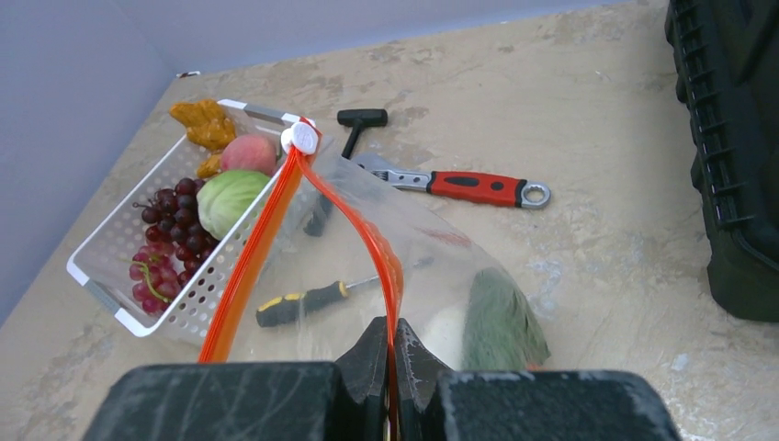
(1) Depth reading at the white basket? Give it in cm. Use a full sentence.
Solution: The scene depth at the white basket is 49.9 centimeters.
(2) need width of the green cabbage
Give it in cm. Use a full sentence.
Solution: Edge to edge, the green cabbage spans 8.2 centimeters.
